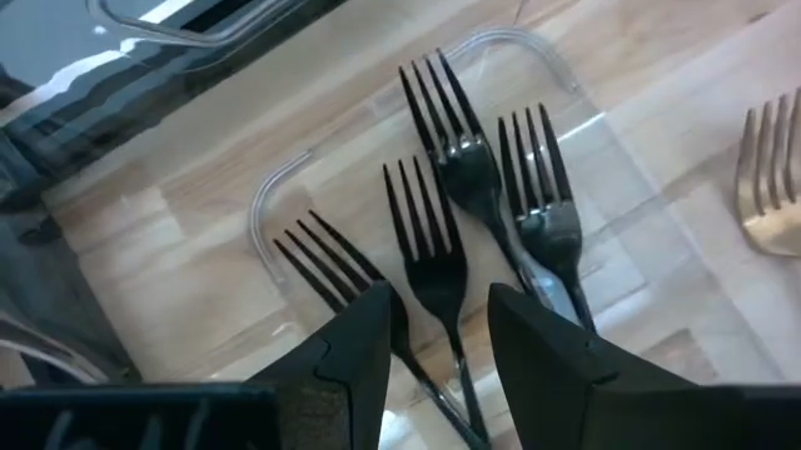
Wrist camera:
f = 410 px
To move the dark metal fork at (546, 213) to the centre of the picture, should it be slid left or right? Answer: left
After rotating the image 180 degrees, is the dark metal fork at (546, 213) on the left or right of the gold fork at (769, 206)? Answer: right
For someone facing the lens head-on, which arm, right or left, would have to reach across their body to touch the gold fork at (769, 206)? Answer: right
